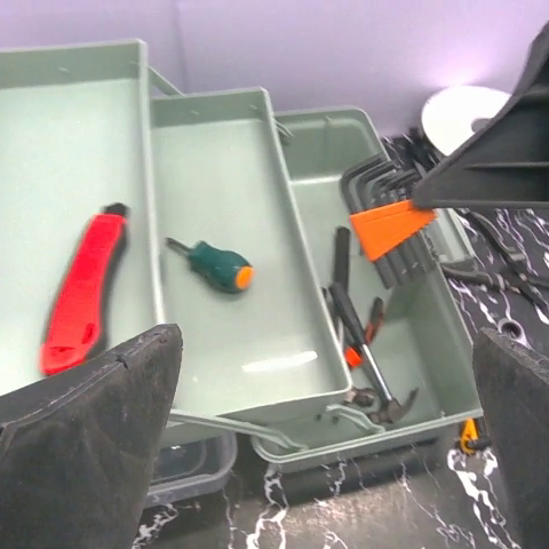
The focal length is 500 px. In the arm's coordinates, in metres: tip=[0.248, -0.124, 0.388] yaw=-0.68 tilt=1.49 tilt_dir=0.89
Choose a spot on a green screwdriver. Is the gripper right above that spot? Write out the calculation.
Green screwdriver: at (225, 269)
Where the gripper would land: (293, 532)
Offset right in the picture ≈ -0.073 m
Offset up in the picture ≈ 0.186 m
Picture right, in the arm's axes = (cos(yaw), sin(yaw)) = (cos(-0.68), sin(-0.68)) = (0.778, -0.629)
Picture up, in the arm's axes = (-sin(yaw), cos(yaw)) = (0.629, 0.778)
Move = offset right × picture right + offset up × picture up = -0.073 × (0.778, -0.629) + 0.186 × (0.629, 0.778) = (0.060, 0.191) m
Goal = tip + move = (0.248, -0.124) + (0.060, 0.191) = (0.308, 0.067) m
Distance to move = √(0.060² + 0.191²) = 0.200 m
Lined up (within 0.02 m)? 0.200 ≥ 0.02, so no
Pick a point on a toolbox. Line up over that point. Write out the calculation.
Toolbox: at (61, 143)
Where the gripper would land: (293, 532)
Offset right in the picture ≈ -0.236 m
Offset up in the picture ≈ 0.293 m
Picture right, in the arm's axes = (cos(yaw), sin(yaw)) = (cos(-0.68), sin(-0.68)) = (0.778, -0.629)
Picture up, in the arm's axes = (-sin(yaw), cos(yaw)) = (0.629, 0.778)
Move = offset right × picture right + offset up × picture up = -0.236 × (0.778, -0.629) + 0.293 × (0.629, 0.778) = (0.001, 0.376) m
Goal = tip + move = (0.248, -0.124) + (0.001, 0.376) = (0.249, 0.252) m
Distance to move = √(0.001² + 0.376²) = 0.376 m
Already lined up (within 0.02 m)? 0.376 ≥ 0.02, so no
